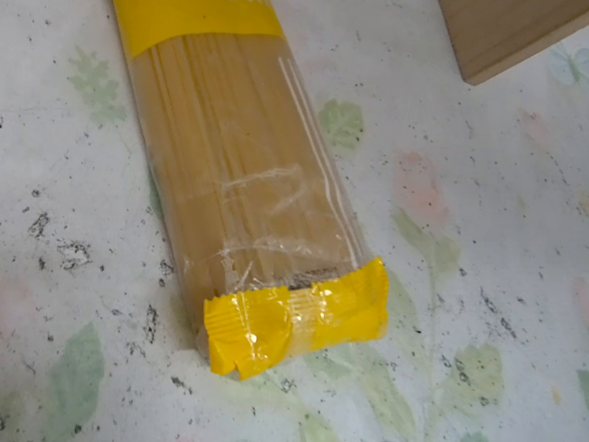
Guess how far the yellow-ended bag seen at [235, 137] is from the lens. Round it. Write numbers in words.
nineteen centimetres
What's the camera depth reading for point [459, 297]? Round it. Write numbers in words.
thirty-one centimetres
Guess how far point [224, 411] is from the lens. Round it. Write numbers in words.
nineteen centimetres
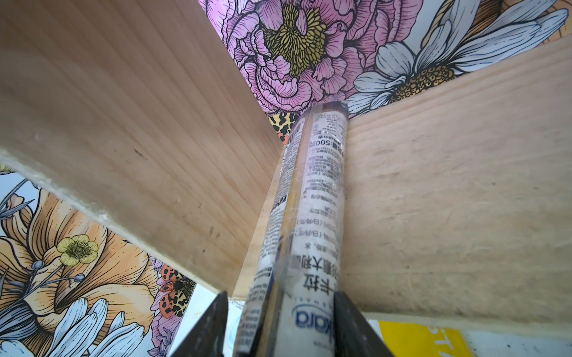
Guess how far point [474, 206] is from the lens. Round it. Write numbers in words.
twelve centimetres
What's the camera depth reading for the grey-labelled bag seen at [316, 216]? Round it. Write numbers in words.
thirteen centimetres
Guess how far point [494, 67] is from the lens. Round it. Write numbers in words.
eighteen centimetres
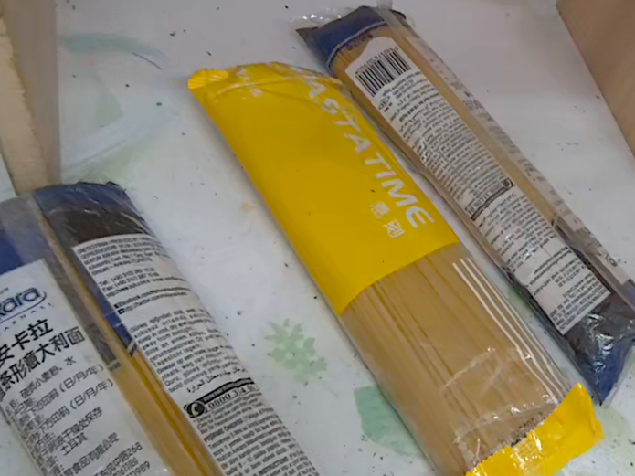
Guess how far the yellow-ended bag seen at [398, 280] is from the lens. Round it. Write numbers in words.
thirty-one centimetres
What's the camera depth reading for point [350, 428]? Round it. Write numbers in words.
thirty centimetres
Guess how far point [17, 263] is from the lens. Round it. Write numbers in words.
thirty centimetres
